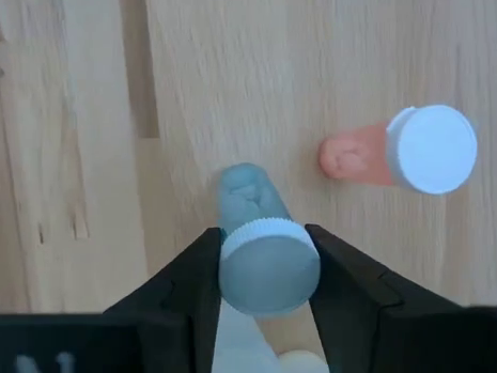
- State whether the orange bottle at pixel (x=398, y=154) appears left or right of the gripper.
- right
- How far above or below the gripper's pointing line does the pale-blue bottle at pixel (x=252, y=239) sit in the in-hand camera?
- up: 1.4 centimeters
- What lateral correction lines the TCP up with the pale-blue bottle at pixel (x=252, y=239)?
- left: 0.4 centimeters
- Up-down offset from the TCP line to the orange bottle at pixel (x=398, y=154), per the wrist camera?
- up: 2.8 centimeters
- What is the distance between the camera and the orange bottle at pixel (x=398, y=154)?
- ~9.9 centimeters
